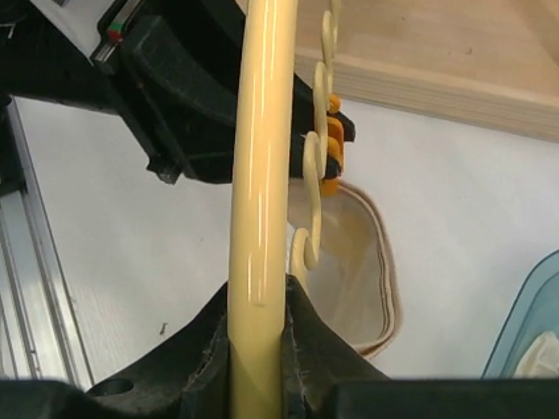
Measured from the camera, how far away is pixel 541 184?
52.6 centimetres

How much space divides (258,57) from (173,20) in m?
0.16

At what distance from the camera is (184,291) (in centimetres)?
48.6

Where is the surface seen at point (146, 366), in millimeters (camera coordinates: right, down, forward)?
(-21, 25, 83)

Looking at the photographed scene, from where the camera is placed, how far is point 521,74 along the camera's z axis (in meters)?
0.59

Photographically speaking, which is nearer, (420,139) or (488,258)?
(488,258)

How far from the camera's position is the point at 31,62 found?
28.3 cm

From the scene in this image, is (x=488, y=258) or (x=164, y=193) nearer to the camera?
(x=488, y=258)

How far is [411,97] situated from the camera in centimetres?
55.6

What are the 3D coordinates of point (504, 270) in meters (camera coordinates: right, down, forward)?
(0.210, 0.057, 0.484)

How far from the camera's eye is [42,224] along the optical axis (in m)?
0.53

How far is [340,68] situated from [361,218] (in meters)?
0.29

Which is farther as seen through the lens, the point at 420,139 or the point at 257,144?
the point at 420,139

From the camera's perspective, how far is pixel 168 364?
84mm

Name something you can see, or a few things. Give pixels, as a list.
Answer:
- yellow hanger (259,97)

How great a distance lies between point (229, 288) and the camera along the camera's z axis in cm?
10.1

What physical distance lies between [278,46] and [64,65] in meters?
0.20
